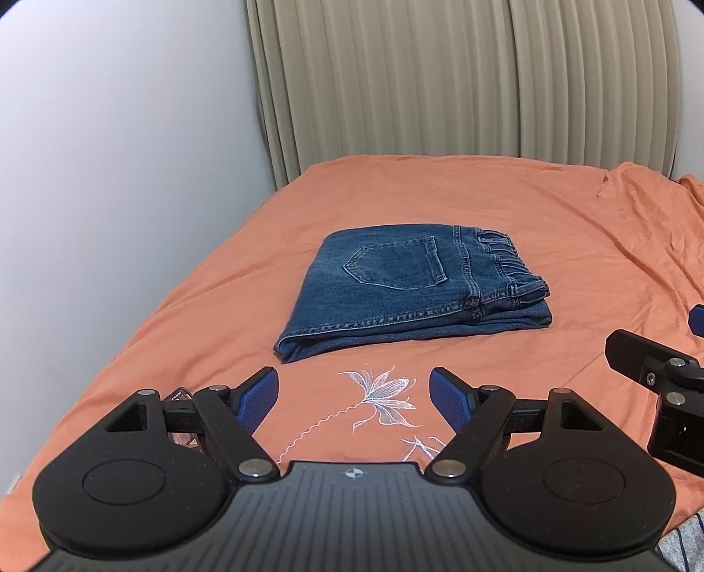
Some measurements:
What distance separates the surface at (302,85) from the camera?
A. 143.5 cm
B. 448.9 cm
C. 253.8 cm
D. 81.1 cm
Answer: A
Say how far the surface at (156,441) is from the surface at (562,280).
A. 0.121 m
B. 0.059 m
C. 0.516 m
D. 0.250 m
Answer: C
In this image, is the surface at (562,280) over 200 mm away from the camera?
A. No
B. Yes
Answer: B
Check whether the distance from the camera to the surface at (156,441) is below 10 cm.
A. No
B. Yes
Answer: B
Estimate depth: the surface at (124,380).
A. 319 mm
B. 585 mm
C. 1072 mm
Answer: A
